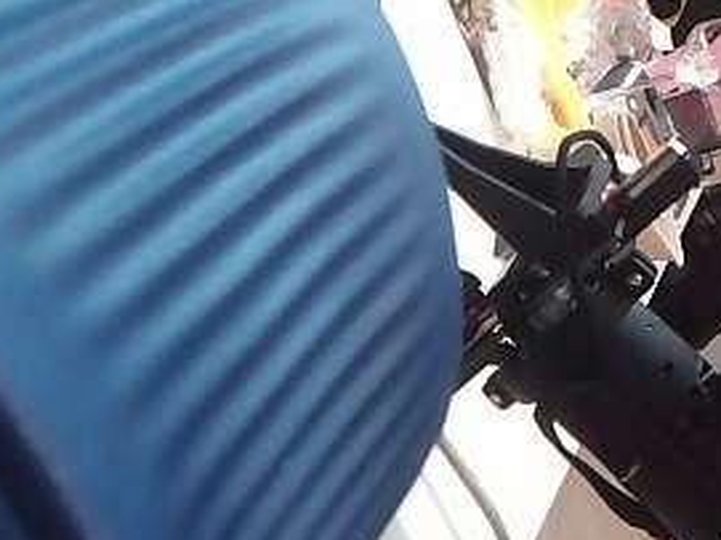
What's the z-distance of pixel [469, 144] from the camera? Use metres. 0.472m
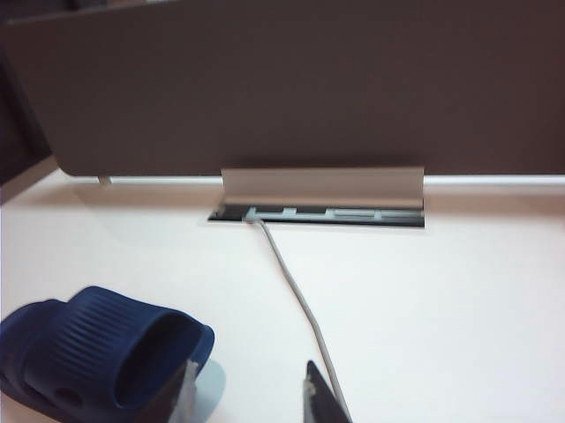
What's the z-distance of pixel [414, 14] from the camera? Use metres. 0.562m
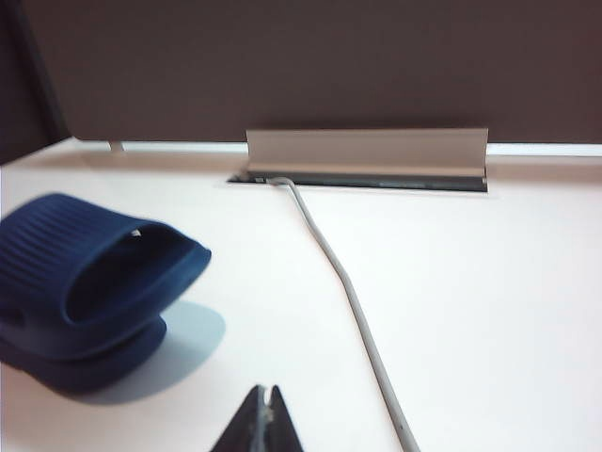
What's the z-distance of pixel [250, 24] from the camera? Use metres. 0.643m
